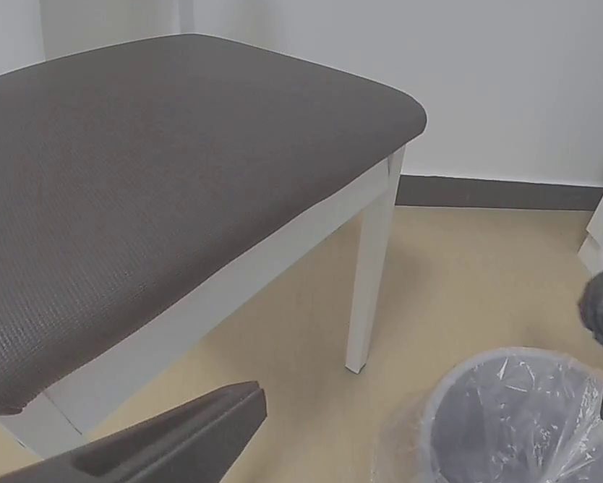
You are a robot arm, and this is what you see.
- If I'm looking through this camera, how far away is the surface at [330, 322]?
- 66.9 centimeters
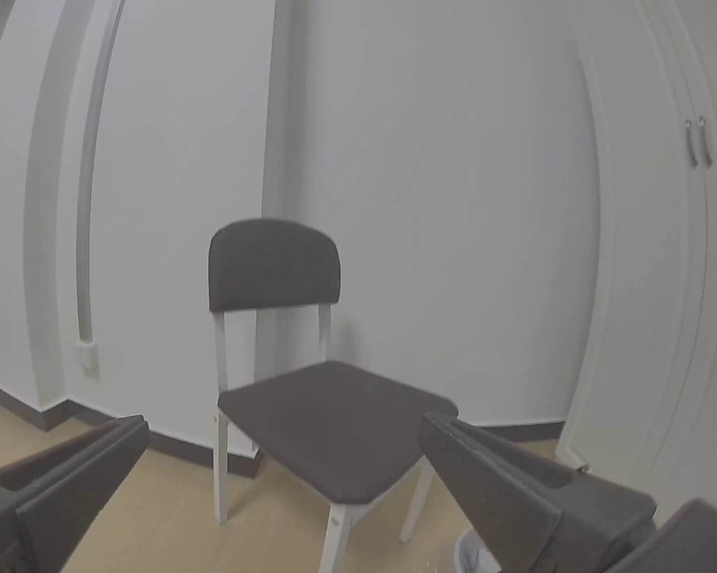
- If I'm looking through this camera, how far away is the surface at [546, 137]?
- 101.3 centimeters
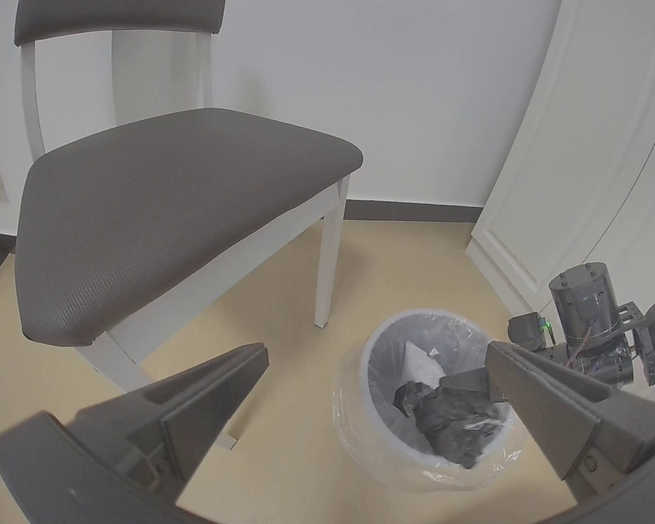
- If I'm looking through this camera, how far away is the surface at [230, 213]?
- 17.0 centimeters
